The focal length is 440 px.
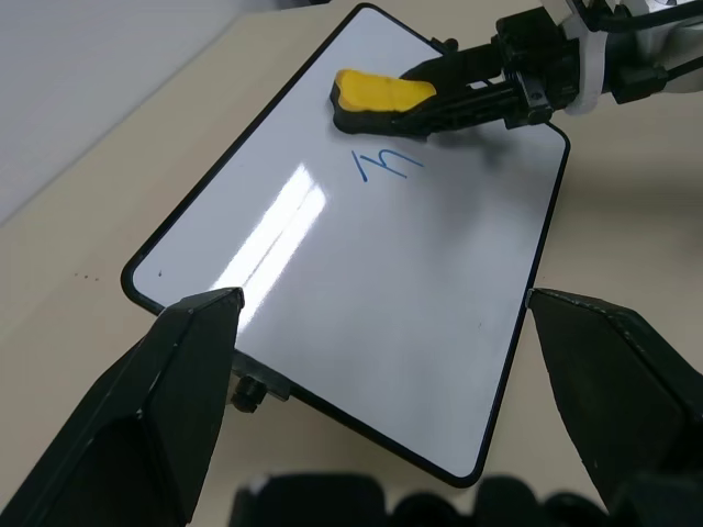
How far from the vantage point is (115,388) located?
62 mm

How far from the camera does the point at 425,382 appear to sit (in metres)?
0.208

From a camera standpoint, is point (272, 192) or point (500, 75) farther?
point (500, 75)

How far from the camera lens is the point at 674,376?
63 millimetres

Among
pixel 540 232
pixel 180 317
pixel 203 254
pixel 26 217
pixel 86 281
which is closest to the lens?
pixel 180 317

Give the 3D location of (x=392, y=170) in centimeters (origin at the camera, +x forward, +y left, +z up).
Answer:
(24.6, -2.3, 5.4)

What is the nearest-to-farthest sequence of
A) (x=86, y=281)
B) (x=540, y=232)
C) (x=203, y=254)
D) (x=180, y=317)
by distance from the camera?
(x=180, y=317) → (x=203, y=254) → (x=540, y=232) → (x=86, y=281)

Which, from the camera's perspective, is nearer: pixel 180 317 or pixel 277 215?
pixel 180 317

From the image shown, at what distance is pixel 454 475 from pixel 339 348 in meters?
0.078

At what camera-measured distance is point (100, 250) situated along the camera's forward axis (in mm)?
384

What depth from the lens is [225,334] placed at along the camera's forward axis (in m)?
0.094

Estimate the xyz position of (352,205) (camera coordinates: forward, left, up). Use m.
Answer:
(0.228, 0.000, 0.032)

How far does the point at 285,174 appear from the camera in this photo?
22.0 centimetres

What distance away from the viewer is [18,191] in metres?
0.450

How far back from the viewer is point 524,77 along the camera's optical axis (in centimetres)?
23.6

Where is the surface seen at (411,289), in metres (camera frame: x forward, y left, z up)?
(0.223, -0.030, -0.012)

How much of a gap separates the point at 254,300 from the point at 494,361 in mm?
127

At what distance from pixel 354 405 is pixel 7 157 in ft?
1.522

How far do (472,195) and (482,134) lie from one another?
2.02 inches

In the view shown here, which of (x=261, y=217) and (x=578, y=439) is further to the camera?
(x=261, y=217)

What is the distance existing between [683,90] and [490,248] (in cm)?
13.0

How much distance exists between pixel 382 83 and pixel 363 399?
0.181 meters

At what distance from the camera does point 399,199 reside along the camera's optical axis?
0.241 m
